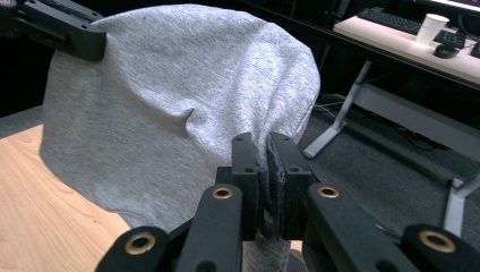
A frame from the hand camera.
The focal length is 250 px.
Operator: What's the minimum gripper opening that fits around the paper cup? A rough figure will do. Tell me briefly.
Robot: That'd be about 69 mm.
